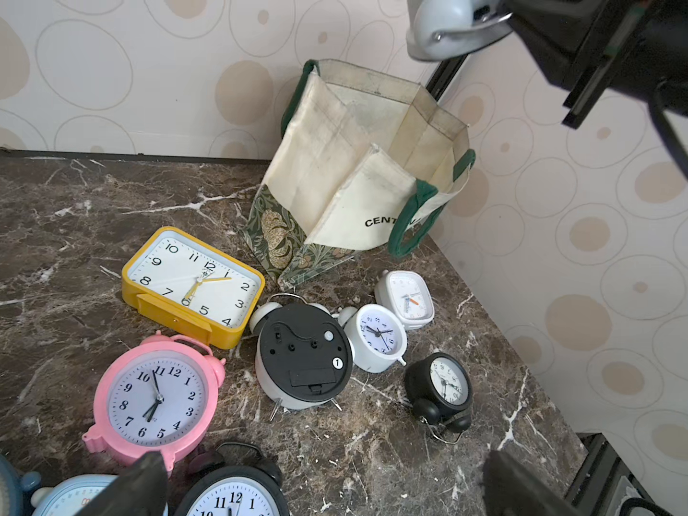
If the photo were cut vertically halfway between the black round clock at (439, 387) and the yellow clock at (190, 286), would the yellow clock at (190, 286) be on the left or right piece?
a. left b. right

a

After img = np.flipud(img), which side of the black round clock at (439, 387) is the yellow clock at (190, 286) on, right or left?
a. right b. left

b

